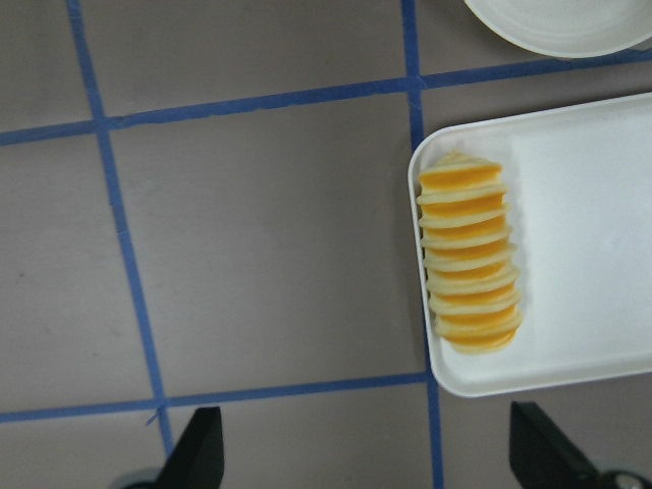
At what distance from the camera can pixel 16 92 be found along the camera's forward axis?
0.356m

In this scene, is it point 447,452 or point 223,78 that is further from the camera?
point 447,452

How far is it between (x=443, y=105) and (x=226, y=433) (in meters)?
0.334

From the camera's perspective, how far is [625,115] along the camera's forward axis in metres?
0.347

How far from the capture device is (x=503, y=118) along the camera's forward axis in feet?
1.123

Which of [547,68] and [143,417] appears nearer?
[547,68]

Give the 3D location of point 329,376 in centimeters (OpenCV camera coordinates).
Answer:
(0.1, 11.4, 40.9)

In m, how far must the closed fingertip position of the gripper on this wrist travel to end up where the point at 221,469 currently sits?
0.048

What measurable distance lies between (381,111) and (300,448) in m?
0.300

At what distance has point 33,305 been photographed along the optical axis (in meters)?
0.399

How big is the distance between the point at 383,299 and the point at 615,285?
0.187m

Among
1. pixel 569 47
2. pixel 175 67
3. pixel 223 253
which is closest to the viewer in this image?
pixel 569 47

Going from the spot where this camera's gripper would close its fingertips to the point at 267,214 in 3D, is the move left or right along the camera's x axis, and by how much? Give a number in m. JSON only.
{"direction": "left", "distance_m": 0.060}

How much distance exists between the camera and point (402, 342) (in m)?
0.400

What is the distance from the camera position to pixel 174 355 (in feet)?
1.336

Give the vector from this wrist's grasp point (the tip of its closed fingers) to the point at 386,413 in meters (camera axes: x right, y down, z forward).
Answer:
(0.040, 0.091, 0.257)

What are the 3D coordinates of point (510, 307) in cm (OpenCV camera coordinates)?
(13.5, 4.6, 35.1)

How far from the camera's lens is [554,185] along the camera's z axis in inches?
14.27

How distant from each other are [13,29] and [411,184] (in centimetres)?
31.4

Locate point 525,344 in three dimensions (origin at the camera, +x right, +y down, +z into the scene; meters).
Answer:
(0.164, 0.084, 0.395)

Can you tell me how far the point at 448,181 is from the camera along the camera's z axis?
32.8 cm

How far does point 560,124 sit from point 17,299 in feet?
1.499

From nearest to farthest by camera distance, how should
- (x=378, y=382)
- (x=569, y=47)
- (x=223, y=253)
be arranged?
1. (x=569, y=47)
2. (x=223, y=253)
3. (x=378, y=382)

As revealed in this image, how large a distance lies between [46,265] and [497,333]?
363mm

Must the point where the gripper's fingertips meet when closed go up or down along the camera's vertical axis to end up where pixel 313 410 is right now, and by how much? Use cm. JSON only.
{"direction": "down", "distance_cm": 8.8}

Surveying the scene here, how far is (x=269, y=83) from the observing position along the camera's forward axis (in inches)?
13.78

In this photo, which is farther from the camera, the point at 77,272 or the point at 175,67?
the point at 77,272
